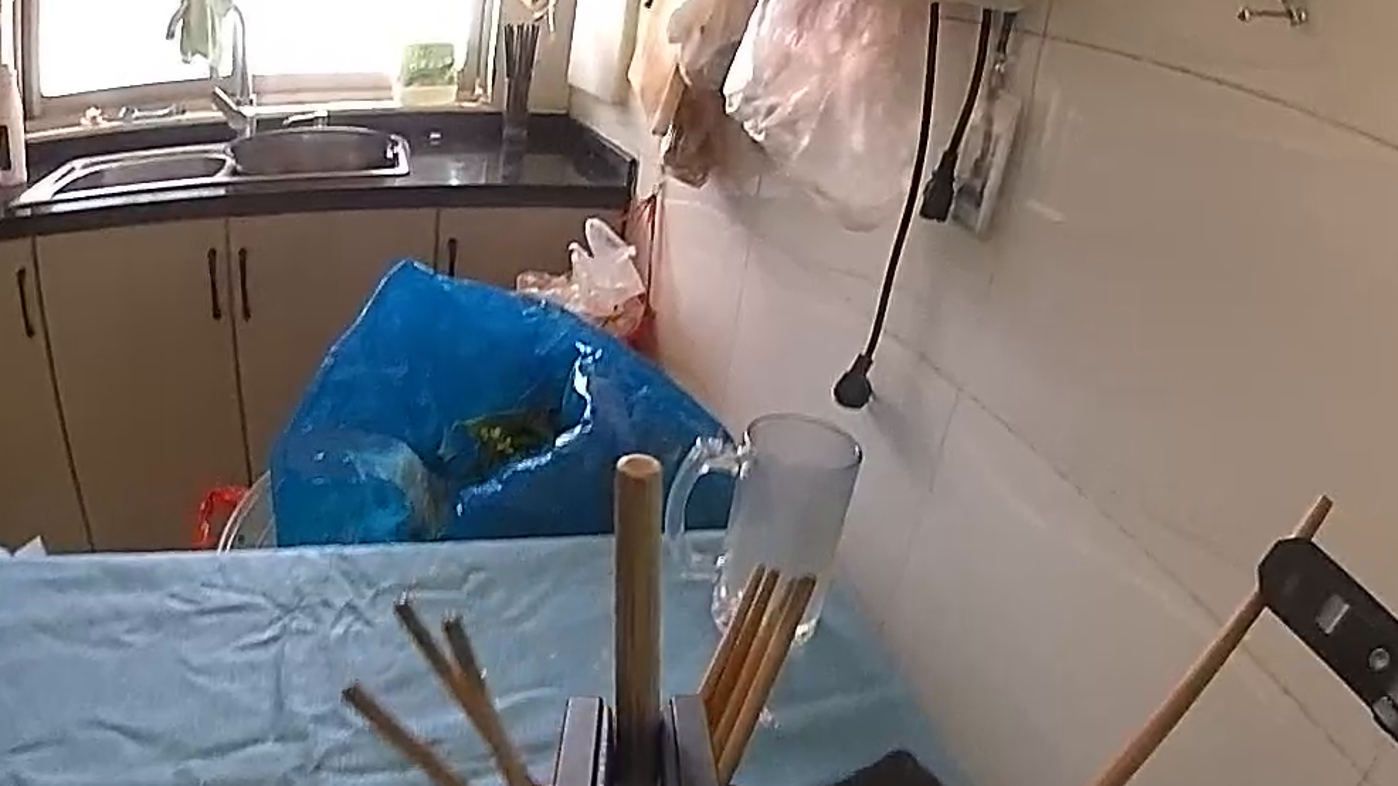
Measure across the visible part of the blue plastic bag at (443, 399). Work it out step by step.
Real size ≈ 39.5 cm
Endpoints: (300, 404), (685, 393)
Apparent size = √((685 − 300)² + (404 − 393)²) = 385 px
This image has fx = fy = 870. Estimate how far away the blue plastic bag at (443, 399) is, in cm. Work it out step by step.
Distance from the camera = focal length × real size / apparent size = 870 × 39.5 / 385 = 89.3 cm
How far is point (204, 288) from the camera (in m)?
1.354
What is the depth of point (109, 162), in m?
1.483
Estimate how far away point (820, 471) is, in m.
0.547
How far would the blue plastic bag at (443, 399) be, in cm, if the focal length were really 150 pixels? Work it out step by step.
Distance from the camera = focal length × real size / apparent size = 150 × 39.5 / 385 = 15.4 cm
